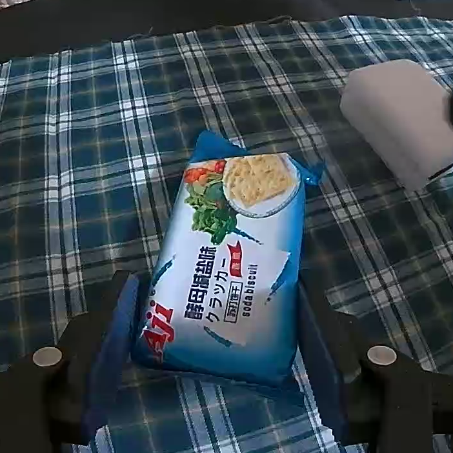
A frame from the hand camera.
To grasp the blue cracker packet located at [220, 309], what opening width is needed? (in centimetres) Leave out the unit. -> 4.2
